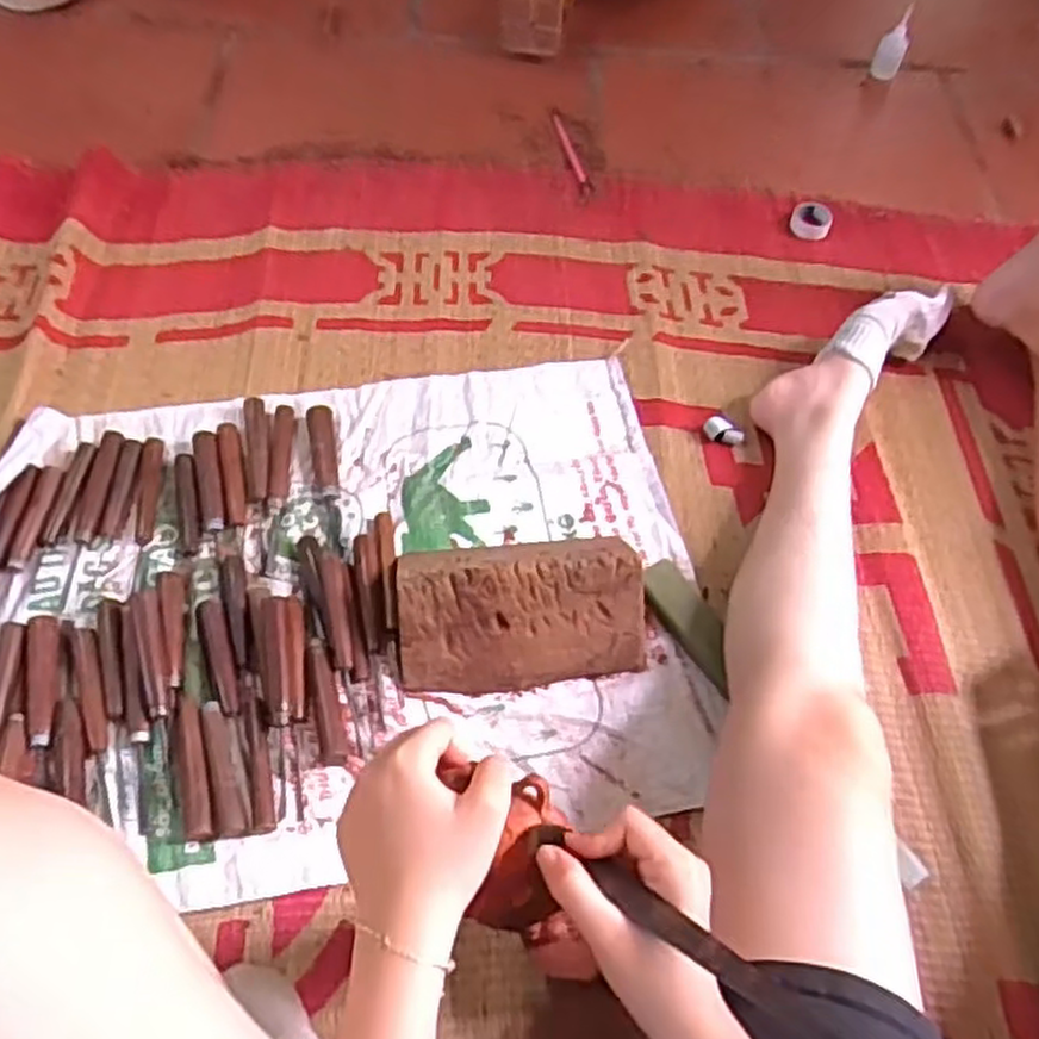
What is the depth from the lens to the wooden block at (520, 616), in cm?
77.7
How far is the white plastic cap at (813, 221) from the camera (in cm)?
109.8
